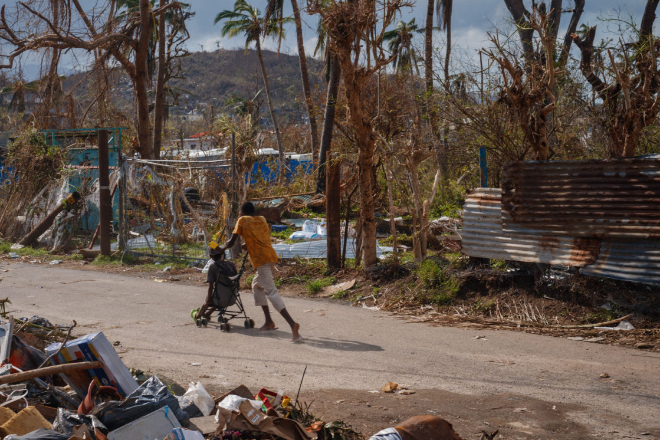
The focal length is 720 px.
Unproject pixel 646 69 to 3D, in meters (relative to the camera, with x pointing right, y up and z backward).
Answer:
(4.29, 2.05, -10.29)

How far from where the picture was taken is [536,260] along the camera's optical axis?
10.6 metres

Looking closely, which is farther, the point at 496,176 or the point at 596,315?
the point at 496,176

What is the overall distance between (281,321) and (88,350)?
4605 millimetres

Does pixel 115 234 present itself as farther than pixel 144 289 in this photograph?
Yes

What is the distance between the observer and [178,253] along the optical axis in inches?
665

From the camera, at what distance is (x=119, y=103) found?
29.4m

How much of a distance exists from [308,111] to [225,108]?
173 ft

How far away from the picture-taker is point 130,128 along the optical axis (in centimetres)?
2423

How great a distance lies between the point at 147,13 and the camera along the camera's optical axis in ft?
74.1

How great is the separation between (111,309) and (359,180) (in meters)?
4.64

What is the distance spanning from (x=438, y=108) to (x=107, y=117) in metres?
14.5

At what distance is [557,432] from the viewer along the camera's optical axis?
19.2ft

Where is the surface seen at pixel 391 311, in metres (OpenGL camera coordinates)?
(0.91, -1.39, -11.03)

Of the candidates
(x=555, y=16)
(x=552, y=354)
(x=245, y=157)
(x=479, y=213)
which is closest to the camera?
(x=552, y=354)

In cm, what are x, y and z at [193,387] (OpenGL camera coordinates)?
(-116, -141, -599)

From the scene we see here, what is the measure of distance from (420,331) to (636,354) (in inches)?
101

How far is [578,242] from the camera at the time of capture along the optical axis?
1020 centimetres

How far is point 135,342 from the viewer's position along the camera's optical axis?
889 centimetres

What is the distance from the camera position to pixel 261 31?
4177 centimetres

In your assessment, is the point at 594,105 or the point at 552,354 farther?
the point at 594,105

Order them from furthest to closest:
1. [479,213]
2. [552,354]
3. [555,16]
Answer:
[555,16] → [479,213] → [552,354]

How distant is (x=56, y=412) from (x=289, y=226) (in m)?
14.9
